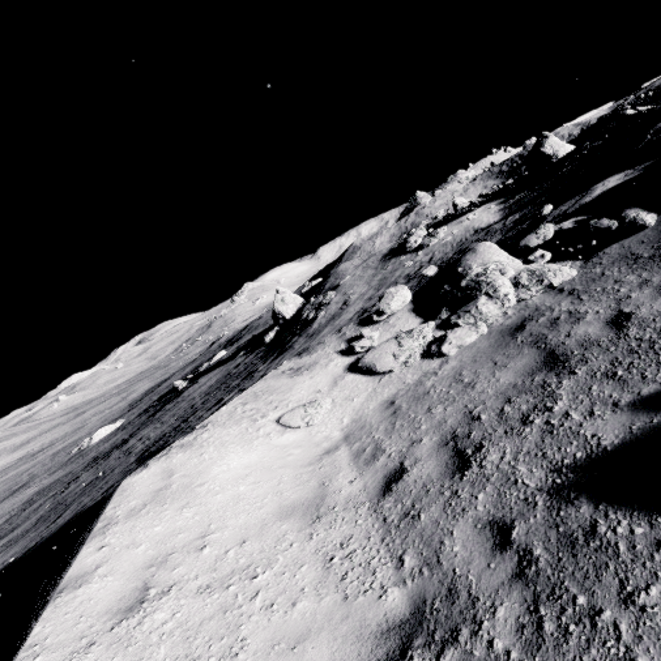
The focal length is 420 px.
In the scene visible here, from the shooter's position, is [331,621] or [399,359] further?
[399,359]

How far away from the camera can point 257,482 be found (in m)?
7.07

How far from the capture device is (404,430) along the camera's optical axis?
6.91 metres

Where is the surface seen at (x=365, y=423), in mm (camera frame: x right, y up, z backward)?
(686, -1760, -7982)

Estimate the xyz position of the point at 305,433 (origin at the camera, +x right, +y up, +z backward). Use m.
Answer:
(-0.47, -2.02, -8.43)

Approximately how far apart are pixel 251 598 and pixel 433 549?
204cm

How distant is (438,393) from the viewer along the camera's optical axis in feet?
24.1

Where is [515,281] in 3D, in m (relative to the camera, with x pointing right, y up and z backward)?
(4.14, 1.09, -8.99)

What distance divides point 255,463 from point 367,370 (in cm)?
319

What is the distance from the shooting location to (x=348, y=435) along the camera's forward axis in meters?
7.96

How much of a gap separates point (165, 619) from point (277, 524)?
161 centimetres

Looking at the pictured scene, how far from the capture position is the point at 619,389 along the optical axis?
4.77 meters

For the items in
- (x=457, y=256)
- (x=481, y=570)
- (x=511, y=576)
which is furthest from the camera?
(x=457, y=256)

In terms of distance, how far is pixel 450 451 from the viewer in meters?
5.69

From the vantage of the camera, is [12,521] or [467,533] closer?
[467,533]

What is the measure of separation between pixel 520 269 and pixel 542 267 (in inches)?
19.1

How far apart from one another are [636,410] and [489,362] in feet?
9.73

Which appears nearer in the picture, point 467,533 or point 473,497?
point 467,533

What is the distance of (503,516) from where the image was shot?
4.22m

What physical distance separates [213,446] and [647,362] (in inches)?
290

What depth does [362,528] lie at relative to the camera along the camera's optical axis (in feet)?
17.3

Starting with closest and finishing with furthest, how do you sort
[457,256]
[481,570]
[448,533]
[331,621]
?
[481,570] → [331,621] → [448,533] → [457,256]

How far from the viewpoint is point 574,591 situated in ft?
10.6
